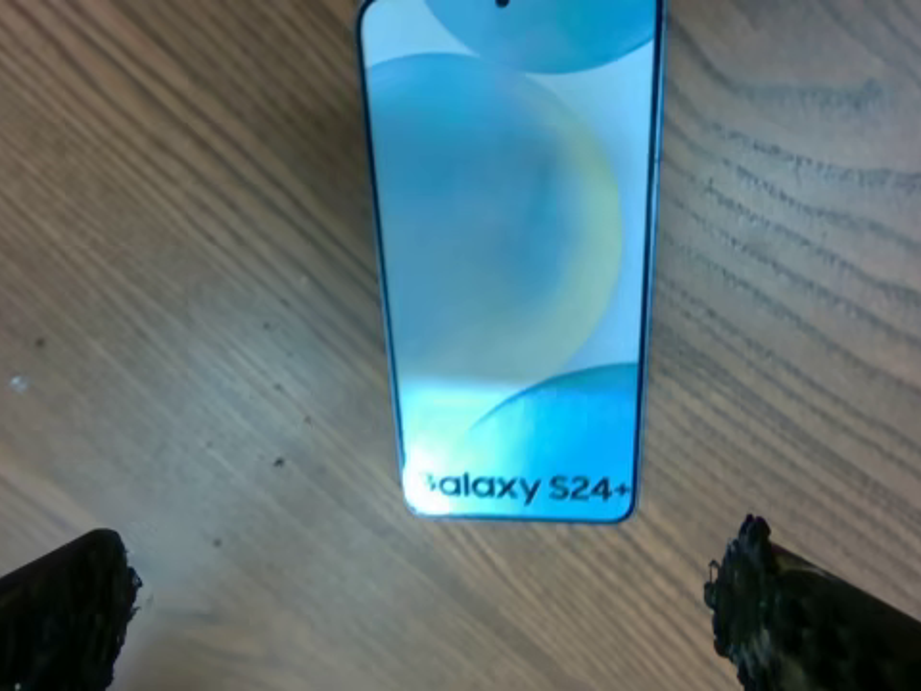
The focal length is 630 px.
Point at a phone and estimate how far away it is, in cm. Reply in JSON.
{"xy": [513, 83], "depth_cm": 15.5}
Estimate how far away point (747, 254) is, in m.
0.171
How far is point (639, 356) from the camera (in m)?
0.177
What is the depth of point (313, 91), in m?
0.172
